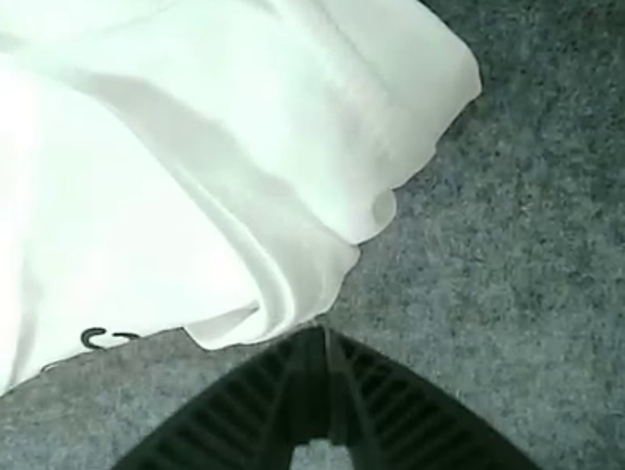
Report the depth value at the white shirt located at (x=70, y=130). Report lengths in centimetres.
The white shirt located at (x=70, y=130) sits about 15.9 centimetres away.
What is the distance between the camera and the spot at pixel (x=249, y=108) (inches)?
Somewhere near 6.2 inches.
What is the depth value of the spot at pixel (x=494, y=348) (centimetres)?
Roughly 20.7 centimetres from the viewpoint.
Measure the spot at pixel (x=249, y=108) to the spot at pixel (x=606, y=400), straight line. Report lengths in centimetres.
About 13.8 centimetres apart.
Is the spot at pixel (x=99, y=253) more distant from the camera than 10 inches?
no
